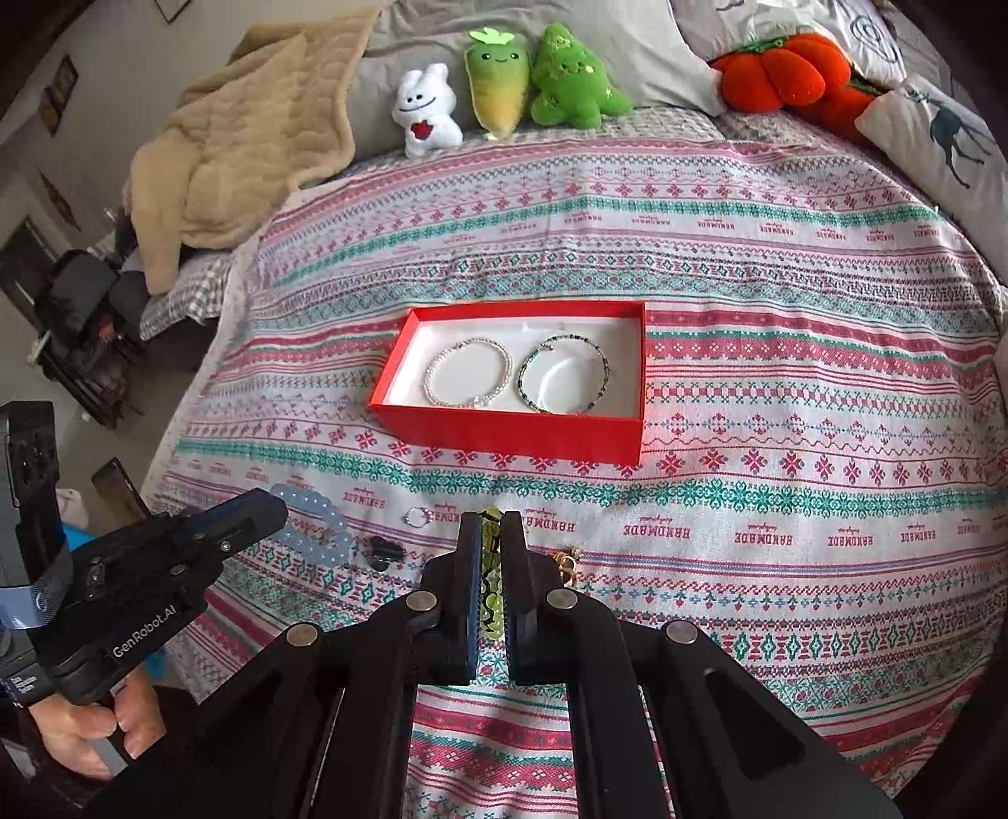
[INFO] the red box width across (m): 0.11
